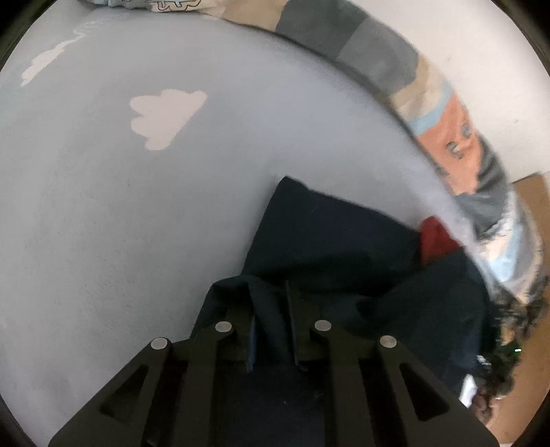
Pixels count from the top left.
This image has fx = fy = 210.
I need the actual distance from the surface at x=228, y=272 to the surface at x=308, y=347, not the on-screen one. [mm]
I'd say 86 millimetres.
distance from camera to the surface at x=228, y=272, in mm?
Roughly 143 millimetres from the viewpoint.
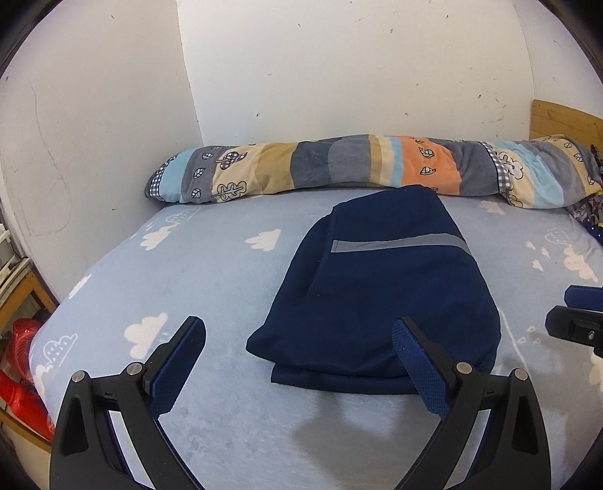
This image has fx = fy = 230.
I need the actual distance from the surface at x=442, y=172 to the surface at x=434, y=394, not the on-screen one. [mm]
I'd say 640 millimetres.
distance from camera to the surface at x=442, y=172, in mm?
Roughly 526 millimetres from the viewpoint.
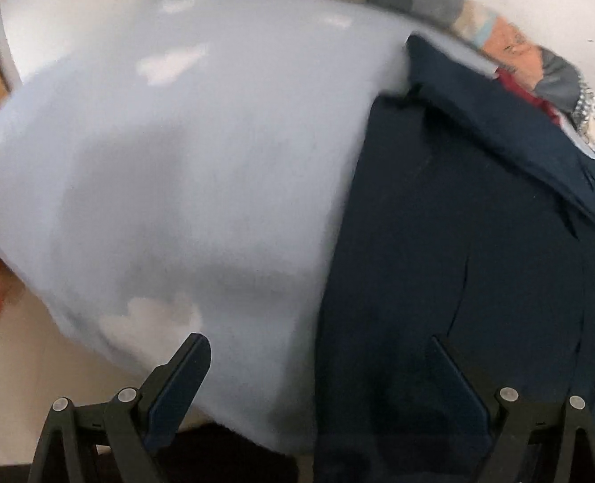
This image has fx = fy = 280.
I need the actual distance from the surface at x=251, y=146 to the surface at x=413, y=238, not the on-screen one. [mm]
I'd say 136 millimetres.
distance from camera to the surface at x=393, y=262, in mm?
Roughly 161 millimetres from the viewpoint.
